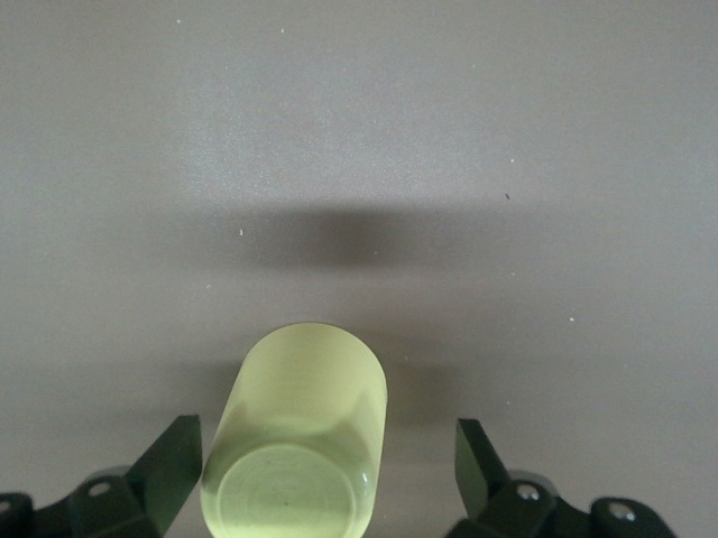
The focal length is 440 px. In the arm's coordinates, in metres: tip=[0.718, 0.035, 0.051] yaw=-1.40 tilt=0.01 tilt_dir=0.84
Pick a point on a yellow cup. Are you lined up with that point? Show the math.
Yellow cup: at (297, 443)
Going straight down, the gripper lands at: (333, 428)
Offset right in the image ≈ -0.008 m
Offset up in the image ≈ 0.014 m (measured in the arm's xy plane; from this camera angle, the point appears below the landing spot)
Image right, in the arm's axes = (cos(yaw), sin(yaw)) = (cos(-1.40), sin(-1.40)) = (0.170, -0.985)
Image up, in the arm's axes = (-sin(yaw), cos(yaw)) = (0.985, 0.170)
Move = offset right * image right + offset up * image up = -0.008 * (0.170, -0.985) + 0.014 * (0.985, 0.170) = (0.012, 0.010) m
Goal = tip + move = (0.718, 0.035) + (0.012, 0.010) = (0.730, 0.045) m
Length of the move = sqrt(0.012^2 + 0.010^2) = 0.016 m
Lined up (within 0.02 m)? 0.016 < 0.02, so yes
